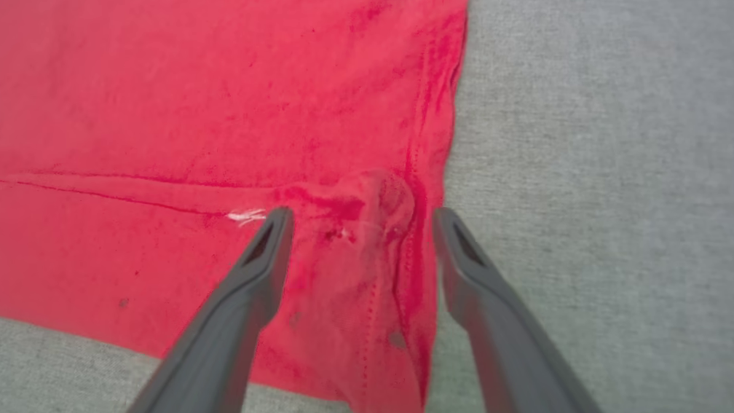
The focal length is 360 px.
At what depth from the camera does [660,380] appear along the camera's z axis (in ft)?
0.390

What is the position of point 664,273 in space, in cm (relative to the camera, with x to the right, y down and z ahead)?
(10.8, 2.4, 12.9)

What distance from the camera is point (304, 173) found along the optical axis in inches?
5.97

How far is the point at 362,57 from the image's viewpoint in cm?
17.0

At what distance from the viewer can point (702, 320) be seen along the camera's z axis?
123 millimetres

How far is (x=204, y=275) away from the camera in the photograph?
5.43 inches

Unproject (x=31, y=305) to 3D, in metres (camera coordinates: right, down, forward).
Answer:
(-0.147, 0.044, 0.148)

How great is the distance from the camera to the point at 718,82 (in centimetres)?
15.6

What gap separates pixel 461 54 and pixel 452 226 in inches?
4.22

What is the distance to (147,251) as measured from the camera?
145 millimetres

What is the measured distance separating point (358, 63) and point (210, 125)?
0.078 metres

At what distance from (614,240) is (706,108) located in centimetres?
8.0

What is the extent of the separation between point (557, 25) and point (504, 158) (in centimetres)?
8.4

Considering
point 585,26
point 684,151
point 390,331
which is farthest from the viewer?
point 585,26

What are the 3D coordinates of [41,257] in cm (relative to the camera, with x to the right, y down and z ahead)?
(-14.6, 2.3, 15.2)

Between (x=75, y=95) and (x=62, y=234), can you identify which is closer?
(x=62, y=234)

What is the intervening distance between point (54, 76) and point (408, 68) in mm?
204

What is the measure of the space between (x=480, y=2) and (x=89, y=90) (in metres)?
0.217

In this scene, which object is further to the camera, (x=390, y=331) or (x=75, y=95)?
(x=75, y=95)

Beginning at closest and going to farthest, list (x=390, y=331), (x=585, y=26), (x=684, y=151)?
1. (x=390, y=331)
2. (x=684, y=151)
3. (x=585, y=26)

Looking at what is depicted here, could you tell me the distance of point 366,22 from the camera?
0.179m

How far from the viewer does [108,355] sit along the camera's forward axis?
0.139 metres
